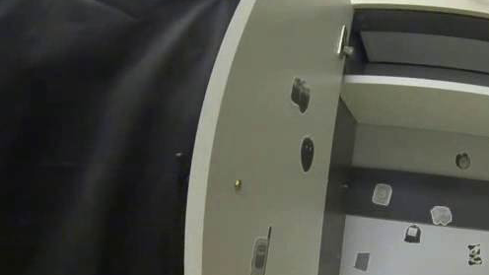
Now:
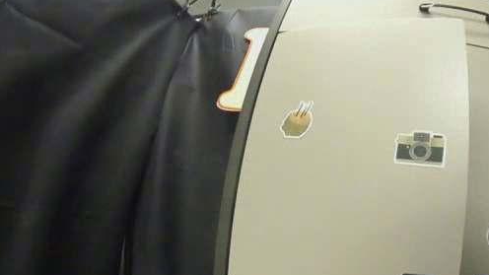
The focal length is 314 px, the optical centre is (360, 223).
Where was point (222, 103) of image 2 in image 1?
hidden
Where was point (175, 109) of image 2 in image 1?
hidden
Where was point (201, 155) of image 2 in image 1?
hidden
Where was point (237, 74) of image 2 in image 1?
hidden
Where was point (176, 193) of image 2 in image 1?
hidden
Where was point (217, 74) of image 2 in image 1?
hidden
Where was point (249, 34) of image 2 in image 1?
hidden
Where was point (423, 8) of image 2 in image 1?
out of view
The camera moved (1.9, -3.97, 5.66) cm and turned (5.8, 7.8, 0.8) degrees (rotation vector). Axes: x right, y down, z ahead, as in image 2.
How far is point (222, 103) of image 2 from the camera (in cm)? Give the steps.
In image 1: hidden, so can't triangulate
Depth ≈ 71.3 cm
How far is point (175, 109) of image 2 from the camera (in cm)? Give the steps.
In image 1: hidden, so can't triangulate
Depth ≈ 73.0 cm
